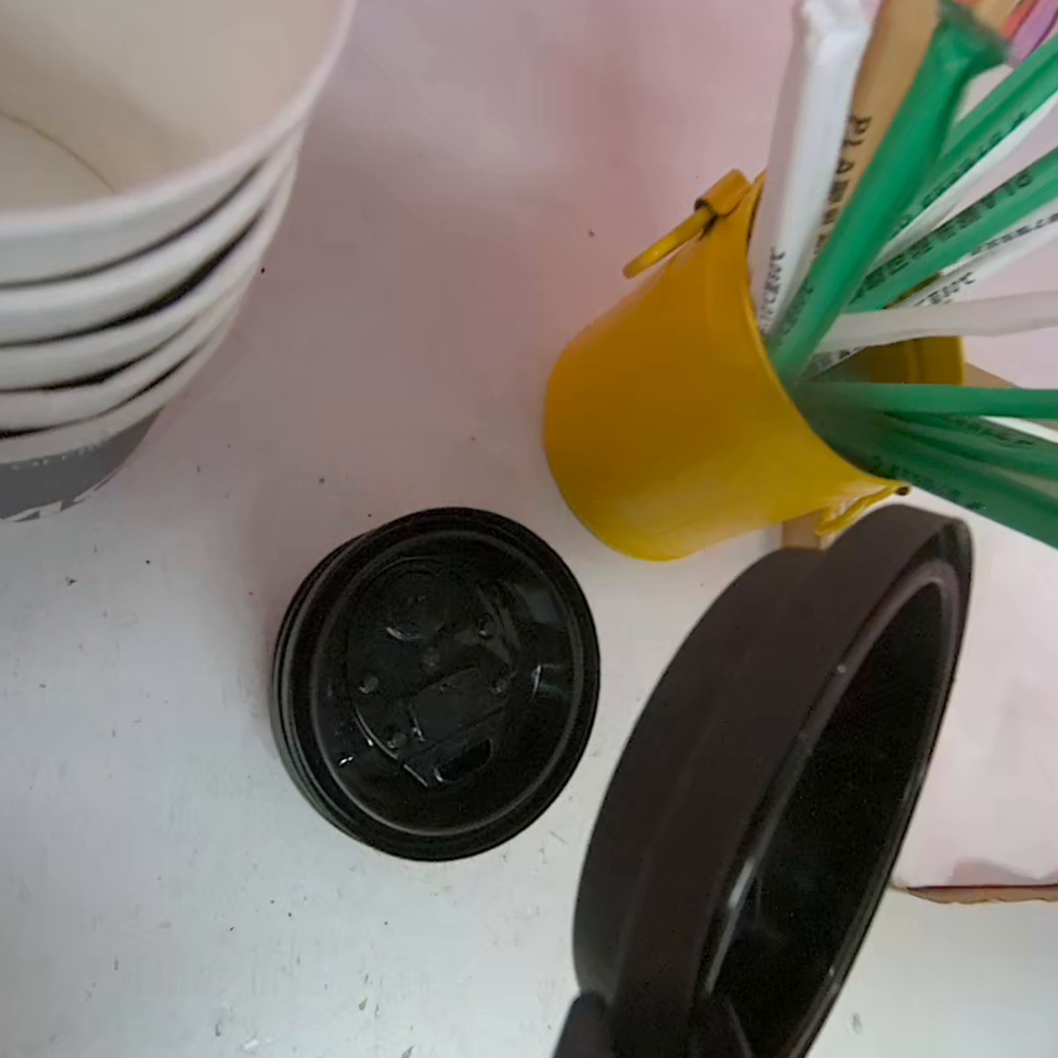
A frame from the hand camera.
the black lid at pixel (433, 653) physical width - 9.1 centimeters
